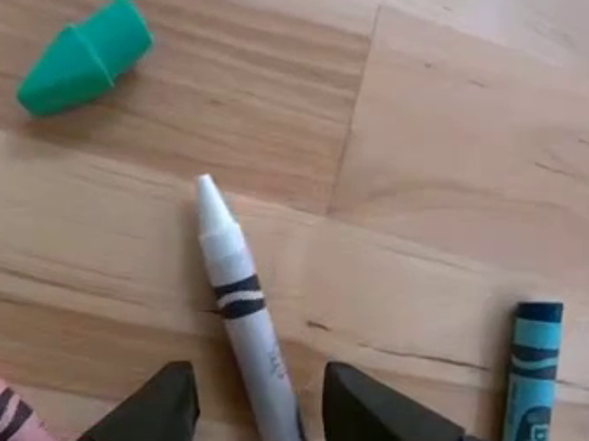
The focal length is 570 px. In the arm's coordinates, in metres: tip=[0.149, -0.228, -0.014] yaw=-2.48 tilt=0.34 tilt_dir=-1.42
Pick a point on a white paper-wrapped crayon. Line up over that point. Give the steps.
White paper-wrapped crayon: pixel (255, 380)
Going straight down, the gripper lands at: (266, 384)
Error right in the image ≈ -0.004 m
Error up in the image ≈ 0.002 m
Image right, in the arm's axes = (cos(yaw), sin(yaw)) = (cos(-2.48), sin(-2.48)) = (-0.789, -0.614)
Image up, in the arm's axes = (-sin(yaw), cos(yaw)) = (0.614, -0.789)
Move = error right × image right + error up × image up = -0.004 × (-0.789, -0.614) + 0.002 × (0.614, -0.789) = (0.004, 0.001) m
Goal = tip + move = (0.149, -0.228) + (0.004, 0.001) = (0.153, -0.227) m
Distance to move = √(0.004² + 0.001²) = 0.004 m
Lined up already (within 0.02 m)? 0.004 < 0.02, so yes
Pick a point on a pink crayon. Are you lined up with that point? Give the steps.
Pink crayon: pixel (0, 417)
Going straight down, the gripper lands at: (266, 384)
Error right in the image ≈ -0.048 m
Error up in the image ≈ -0.003 m
Image right, in the arm's axes = (cos(yaw), sin(yaw)) = (cos(-2.48), sin(-2.48)) = (-0.789, -0.614)
Image up, in the arm's axes = (-sin(yaw), cos(yaw)) = (0.614, -0.789)
Move = error right × image right + error up × image up = -0.048 × (-0.789, -0.614) + (-0.003) × (0.614, -0.789) = (0.036, 0.032) m
Goal = tip + move = (0.149, -0.228) + (0.036, 0.032) = (0.185, -0.196) m
Distance to move = √(0.036² + 0.032²) = 0.048 m
Lined up (within 0.02 m)? 0.048 ≥ 0.02, so no
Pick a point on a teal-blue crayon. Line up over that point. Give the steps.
Teal-blue crayon: pixel (532, 386)
Going straight down, the gripper lands at: (266, 384)
Error right in the image ≈ 0.055 m
Error up in the image ≈ -0.002 m
Image right, in the arm's axes = (cos(yaw), sin(yaw)) = (cos(-2.48), sin(-2.48)) = (-0.789, -0.614)
Image up, in the arm's axes = (-sin(yaw), cos(yaw)) = (0.614, -0.789)
Move = error right × image right + error up × image up = 0.055 × (-0.789, -0.614) + (-0.002) × (0.614, -0.789) = (-0.045, -0.032) m
Goal = tip + move = (0.149, -0.228) + (-0.045, -0.032) = (0.104, -0.260) m
Distance to move = √((-0.045)² + (-0.032)²) = 0.055 m
Lined up already (within 0.02 m)? 0.055 ≥ 0.02, so no
